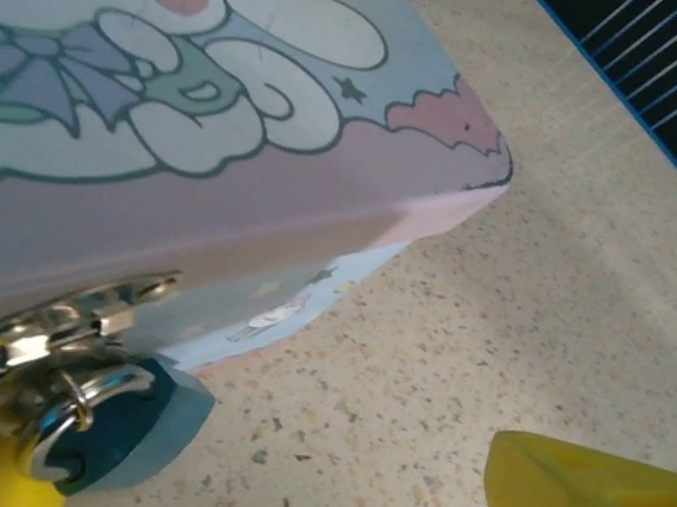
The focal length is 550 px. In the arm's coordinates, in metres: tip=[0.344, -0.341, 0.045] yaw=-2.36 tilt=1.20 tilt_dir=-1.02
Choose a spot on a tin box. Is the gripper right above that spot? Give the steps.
Tin box: at (241, 92)
Where the gripper would land: (196, 500)
Offset right in the image ≈ -0.031 m (measured parallel to the ground, though from here the point appears right of the landing spot)
Offset up in the image ≈ 0.030 m
Image right, in the arm's axes = (cos(yaw), sin(yaw)) = (cos(-2.36), sin(-2.36)) = (-0.710, -0.704)
Image up, in the arm's axes = (-sin(yaw), cos(yaw)) = (0.704, -0.710)
Move = offset right × image right + offset up × image up = -0.031 × (-0.710, -0.704) + 0.030 × (0.704, -0.710) = (0.043, 0.001) m
New position = tip + move = (0.344, -0.341) + (0.043, 0.001) = (0.387, -0.340) m
Distance to move = √(0.043² + 0.001²) = 0.043 m
Lined up (within 0.02 m)? 0.043 ≥ 0.02, so no
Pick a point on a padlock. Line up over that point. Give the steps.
Padlock: at (139, 419)
Where the gripper would land: (196, 500)
Offset right in the image ≈ -0.025 m
Offset up in the image ≈ 0.002 m
Image right, in the arm's axes = (cos(yaw), sin(yaw)) = (cos(-2.36), sin(-2.36)) = (-0.710, -0.704)
Image up, in the arm's axes = (-sin(yaw), cos(yaw)) = (0.704, -0.710)
Move = offset right × image right + offset up × image up = -0.025 × (-0.710, -0.704) + 0.002 × (0.704, -0.710) = (0.019, 0.016) m
New position = tip + move = (0.344, -0.341) + (0.019, 0.016) = (0.363, -0.325) m
Distance to move = √(0.019² + 0.016²) = 0.025 m
Lined up before the move (within 0.02 m)? 0.025 ≥ 0.02, so no
